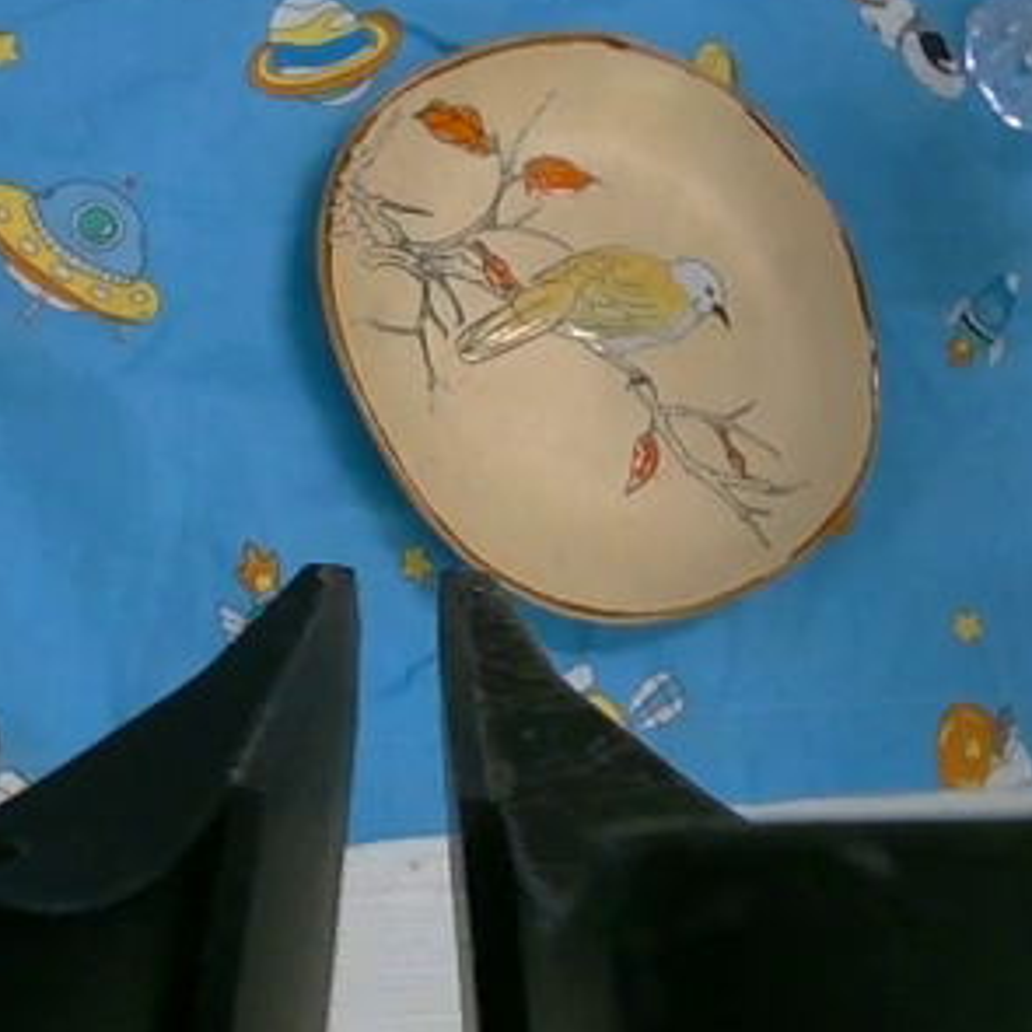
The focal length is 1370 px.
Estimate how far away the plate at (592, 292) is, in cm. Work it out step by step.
Real size ≈ 19.3 cm
Edge pixels: (468, 53), (737, 592)
Size in pixels = √((737 - 468)² + (592 - 53)²) = 602 px
Depth = focal length × real size / size in pixels = 1370 × 19.3 / 602 = 43.9 cm
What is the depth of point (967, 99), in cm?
55.2
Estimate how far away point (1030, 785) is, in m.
0.477
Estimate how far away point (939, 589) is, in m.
0.482
